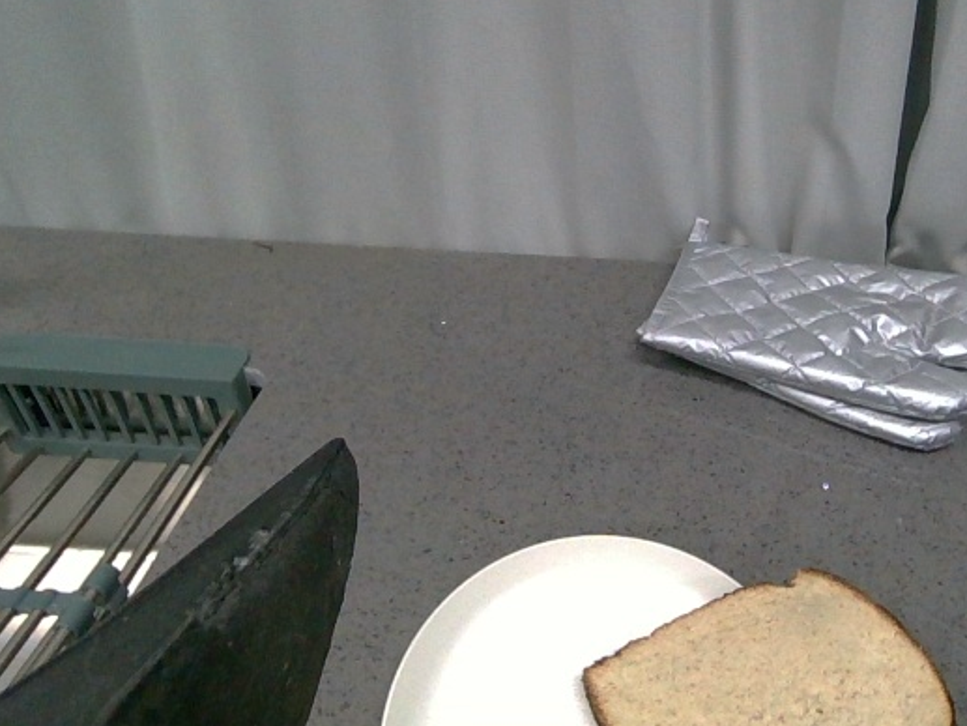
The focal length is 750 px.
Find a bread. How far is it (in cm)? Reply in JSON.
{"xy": [779, 683], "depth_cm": 31.7}
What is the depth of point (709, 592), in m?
0.372
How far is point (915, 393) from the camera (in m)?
0.465
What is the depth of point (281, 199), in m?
0.647
